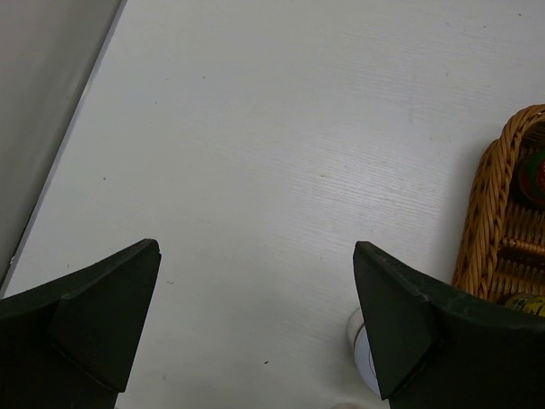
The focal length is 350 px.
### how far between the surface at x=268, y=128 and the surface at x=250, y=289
Approx. 17.3 cm

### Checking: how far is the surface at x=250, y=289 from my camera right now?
Approx. 35.8 cm

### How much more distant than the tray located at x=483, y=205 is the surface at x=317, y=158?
Approx. 7.9 cm

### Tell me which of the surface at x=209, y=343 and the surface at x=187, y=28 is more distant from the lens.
The surface at x=187, y=28

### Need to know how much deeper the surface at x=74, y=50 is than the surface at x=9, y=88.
Approx. 6.3 cm

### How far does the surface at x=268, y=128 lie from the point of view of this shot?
Approx. 38.8 cm

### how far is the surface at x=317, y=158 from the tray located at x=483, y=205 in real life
Approx. 16.0 cm

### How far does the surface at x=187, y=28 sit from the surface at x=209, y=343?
Approx. 36.4 cm

